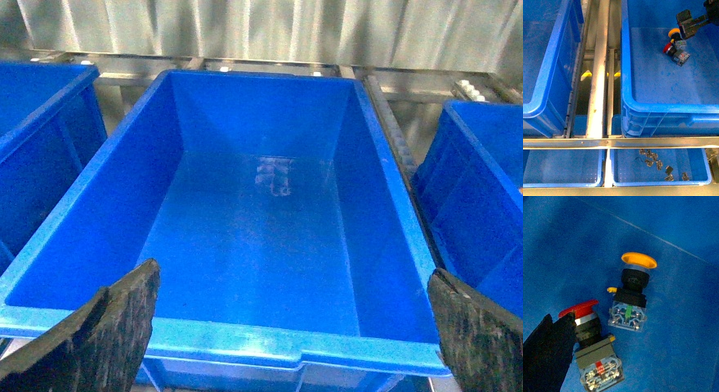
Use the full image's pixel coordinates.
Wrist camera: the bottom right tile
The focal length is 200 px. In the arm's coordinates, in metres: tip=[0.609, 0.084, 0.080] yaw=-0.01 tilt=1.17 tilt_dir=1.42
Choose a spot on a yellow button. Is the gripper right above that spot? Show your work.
Yellow button: pixel (634, 277)
Where the gripper would land: (615, 363)
Offset right in the picture ≈ 0.007 m
Offset up in the picture ≈ 0.078 m
Picture right, in the arm's axes = (cos(yaw), sin(yaw)) = (cos(-0.01), sin(-0.01)) = (1.000, -0.010)
Picture up, in the arm's axes = (-sin(yaw), cos(yaw)) = (0.010, 1.000)
Move = offset right · picture right + offset up · picture up = 0.007 · (1.000, -0.010) + 0.078 · (0.010, 1.000) = (0.008, 0.078) m
Target = tip + move = (0.609, 0.084) + (0.008, 0.078) = (0.617, 0.162) m
Length of the move = √(0.008² + 0.078²) = 0.078 m
Lined up (within 0.02 m)? 0.078 ≥ 0.02, so no
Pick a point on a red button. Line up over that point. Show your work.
Red button: pixel (587, 324)
Where the gripper would land: (615, 363)
Offset right in the picture ≈ -0.030 m
Offset up in the picture ≈ 0.029 m
Picture right, in the arm's axes = (cos(yaw), sin(yaw)) = (cos(-0.01), sin(-0.01)) = (1.000, -0.010)
Picture up, in the arm's axes = (-sin(yaw), cos(yaw)) = (0.010, 1.000)
Move = offset right · picture right + offset up · picture up = -0.030 · (1.000, -0.010) + 0.029 · (0.010, 1.000) = (-0.030, 0.029) m
Target = tip + move = (0.609, 0.084) + (-0.030, 0.029) = (0.579, 0.113) m
Length of the move = √((-0.030)² + 0.029²) = 0.042 m
Lined up before moving (within 0.02 m)? 0.042 ≥ 0.02, so no
